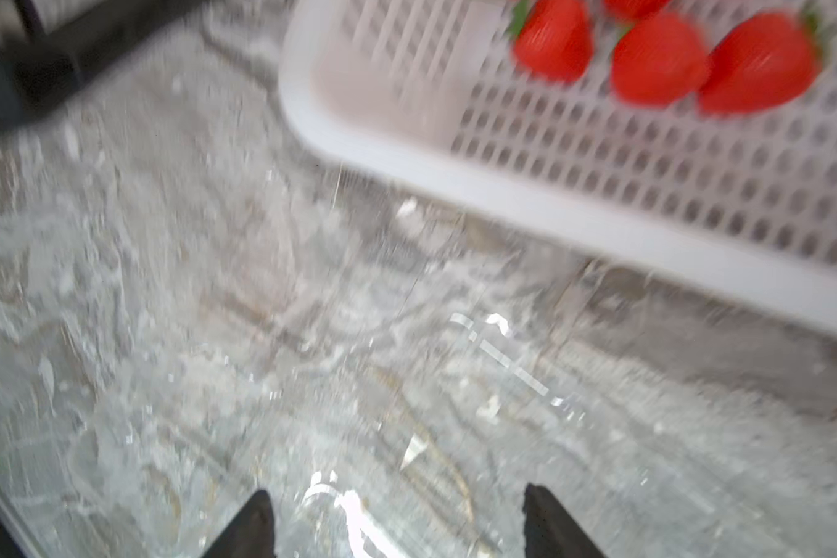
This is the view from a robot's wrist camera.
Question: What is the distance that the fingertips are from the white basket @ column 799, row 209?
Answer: 23.0 centimetres

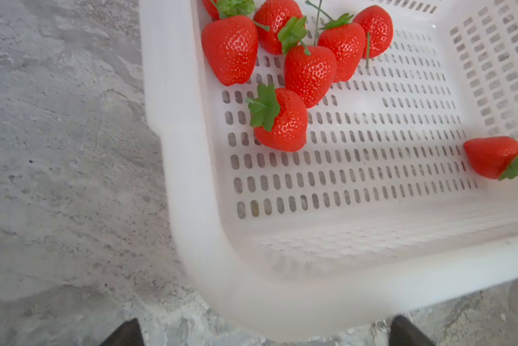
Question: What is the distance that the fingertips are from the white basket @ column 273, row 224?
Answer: 9.8 centimetres

